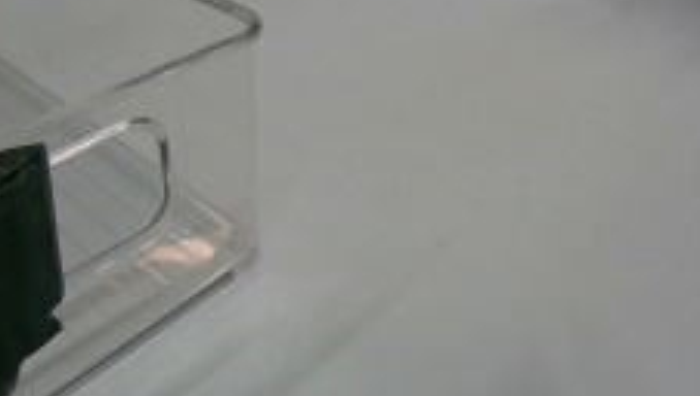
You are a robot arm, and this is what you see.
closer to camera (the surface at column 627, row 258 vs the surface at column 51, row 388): The surface at column 51, row 388
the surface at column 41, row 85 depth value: 11 inches
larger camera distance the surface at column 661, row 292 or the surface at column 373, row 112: The surface at column 373, row 112
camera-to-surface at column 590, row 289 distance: 8 inches
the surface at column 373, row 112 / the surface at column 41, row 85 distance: 5 inches
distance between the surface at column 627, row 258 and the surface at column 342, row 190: 4 inches
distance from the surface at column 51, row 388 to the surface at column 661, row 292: 7 inches
